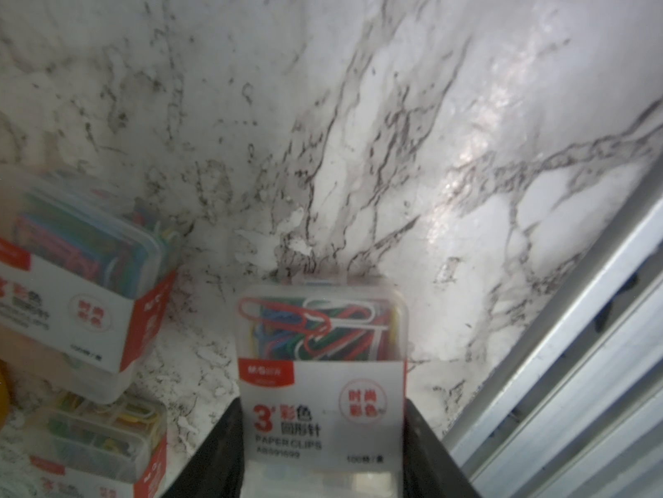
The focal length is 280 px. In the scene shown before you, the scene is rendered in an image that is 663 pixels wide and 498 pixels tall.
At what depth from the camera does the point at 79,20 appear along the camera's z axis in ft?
0.240

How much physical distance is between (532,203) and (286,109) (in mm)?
76

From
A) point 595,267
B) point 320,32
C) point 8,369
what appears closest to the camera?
point 320,32

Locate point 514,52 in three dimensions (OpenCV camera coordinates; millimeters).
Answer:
(45, -46, 72)

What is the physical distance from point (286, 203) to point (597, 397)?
0.135 m

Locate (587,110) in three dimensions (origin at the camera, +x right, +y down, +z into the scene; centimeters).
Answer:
(6.6, -3.4, 7.6)

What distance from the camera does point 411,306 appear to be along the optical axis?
0.329 ft

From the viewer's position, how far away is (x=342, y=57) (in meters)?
0.074

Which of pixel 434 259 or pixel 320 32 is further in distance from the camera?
pixel 434 259

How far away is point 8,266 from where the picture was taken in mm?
77

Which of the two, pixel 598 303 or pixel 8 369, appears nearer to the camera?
pixel 598 303

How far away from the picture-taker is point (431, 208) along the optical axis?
87 mm

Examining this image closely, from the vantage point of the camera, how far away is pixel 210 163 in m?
0.086

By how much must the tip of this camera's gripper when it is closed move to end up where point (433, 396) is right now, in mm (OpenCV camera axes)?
(46, 4, 21)

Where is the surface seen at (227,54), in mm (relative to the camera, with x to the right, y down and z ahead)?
(-29, -49, 75)

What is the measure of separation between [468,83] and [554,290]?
0.068 metres

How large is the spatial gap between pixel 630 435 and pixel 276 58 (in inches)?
7.18

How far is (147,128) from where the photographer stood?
0.083 m

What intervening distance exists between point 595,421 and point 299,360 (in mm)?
126

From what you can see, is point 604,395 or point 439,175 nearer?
point 439,175

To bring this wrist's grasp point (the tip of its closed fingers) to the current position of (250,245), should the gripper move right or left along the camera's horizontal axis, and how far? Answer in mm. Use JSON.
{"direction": "left", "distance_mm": 23}

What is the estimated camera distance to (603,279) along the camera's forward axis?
0.092m

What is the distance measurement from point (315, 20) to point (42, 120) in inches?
3.52

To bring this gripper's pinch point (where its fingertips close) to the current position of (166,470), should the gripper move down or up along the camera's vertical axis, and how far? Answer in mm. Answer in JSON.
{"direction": "down", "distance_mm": 65}

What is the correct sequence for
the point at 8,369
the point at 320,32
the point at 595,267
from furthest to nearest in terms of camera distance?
the point at 8,369
the point at 595,267
the point at 320,32

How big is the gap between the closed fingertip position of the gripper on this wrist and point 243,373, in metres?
0.032

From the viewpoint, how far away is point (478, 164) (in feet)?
0.270
